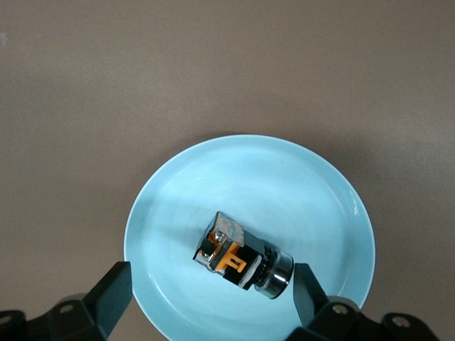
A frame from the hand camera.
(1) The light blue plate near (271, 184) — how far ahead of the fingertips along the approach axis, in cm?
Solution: About 4.8 cm along the axis.
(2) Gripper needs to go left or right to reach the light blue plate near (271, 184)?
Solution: Right, no doubt.
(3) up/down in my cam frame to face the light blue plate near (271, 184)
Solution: Up, in the image.
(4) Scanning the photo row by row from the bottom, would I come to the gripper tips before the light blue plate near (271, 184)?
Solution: Yes.
